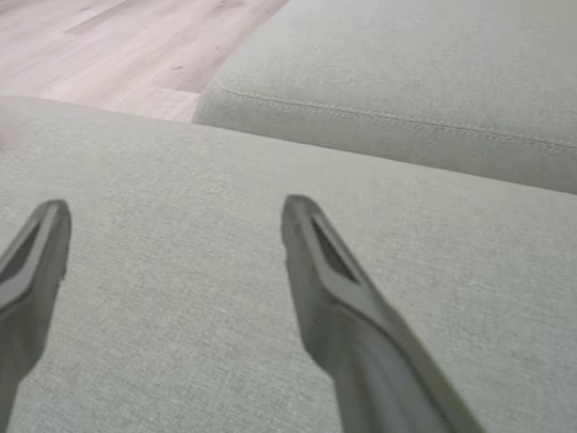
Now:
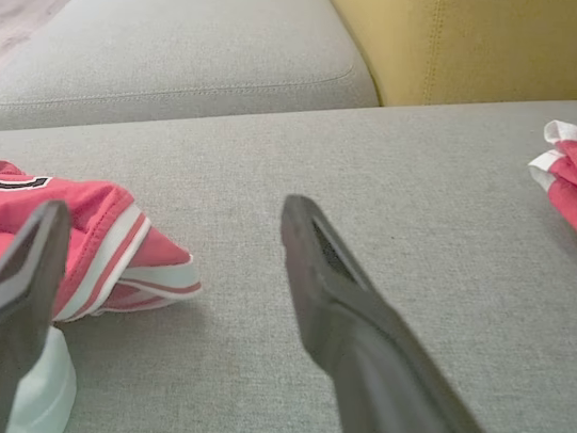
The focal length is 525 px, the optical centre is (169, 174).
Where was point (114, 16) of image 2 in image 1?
[378, 10]
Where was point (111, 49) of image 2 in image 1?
[374, 53]
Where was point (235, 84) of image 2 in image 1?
[541, 137]
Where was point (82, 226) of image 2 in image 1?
out of view
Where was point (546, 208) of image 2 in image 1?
out of view
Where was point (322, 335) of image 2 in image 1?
on the gripper
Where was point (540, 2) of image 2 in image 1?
out of view
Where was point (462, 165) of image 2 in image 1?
out of view
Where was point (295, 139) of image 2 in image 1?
out of view
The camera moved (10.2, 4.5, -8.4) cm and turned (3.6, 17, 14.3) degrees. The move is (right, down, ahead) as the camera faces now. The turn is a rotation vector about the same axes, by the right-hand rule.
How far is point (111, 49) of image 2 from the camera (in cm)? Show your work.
Match in image 1: (374, 53)
Lens distortion: small
Without the rotation = (374, 53) rotated by (-3.6, -17, -14.3) degrees = (180, 68)
Shift in x = 180 − 111 = 69 px
Pixels from centre = 180 − 169 = 11 px
Depth = (focal length × move right − pixels from centre × move ahead) / shift = (525 × 10.2 − 11 × (-8.4)) / 69 = (5355 − (-92.4)) / 69 = 5447.4 / 69 = 78.9 cm
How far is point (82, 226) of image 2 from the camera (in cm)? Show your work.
Match in image 1: out of view, so can't triangulate
Depth by eye ≈ 24.8 cm
